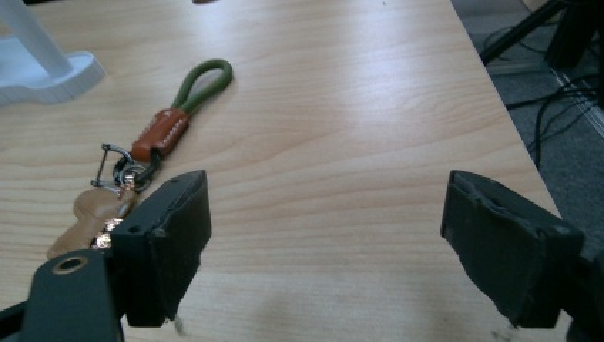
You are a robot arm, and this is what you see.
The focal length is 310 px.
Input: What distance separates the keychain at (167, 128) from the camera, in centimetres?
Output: ~18.7 cm
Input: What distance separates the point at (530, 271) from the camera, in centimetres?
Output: ~6.2 cm
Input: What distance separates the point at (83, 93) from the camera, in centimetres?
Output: ~26.1 cm
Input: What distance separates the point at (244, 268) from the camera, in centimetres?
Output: ~13.0 cm
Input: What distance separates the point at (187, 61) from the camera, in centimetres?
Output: ~26.5 cm
